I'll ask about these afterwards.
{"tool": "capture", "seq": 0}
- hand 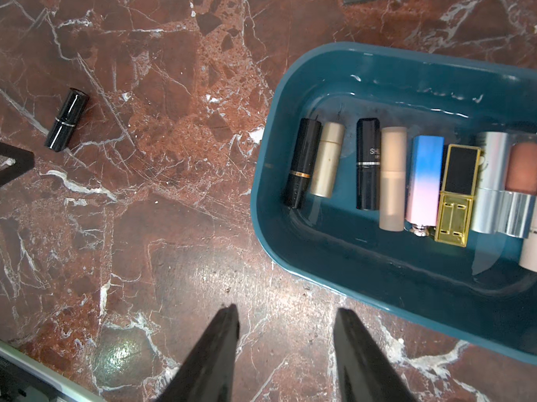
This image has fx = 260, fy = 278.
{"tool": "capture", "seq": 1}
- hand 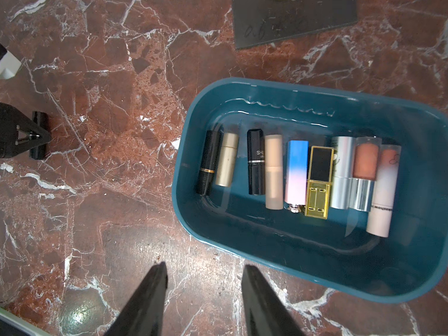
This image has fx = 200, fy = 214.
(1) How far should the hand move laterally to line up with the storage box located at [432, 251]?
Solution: Right by 19.4 centimeters.
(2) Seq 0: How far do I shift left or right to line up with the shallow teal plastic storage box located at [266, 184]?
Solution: Left by 1.6 centimeters.
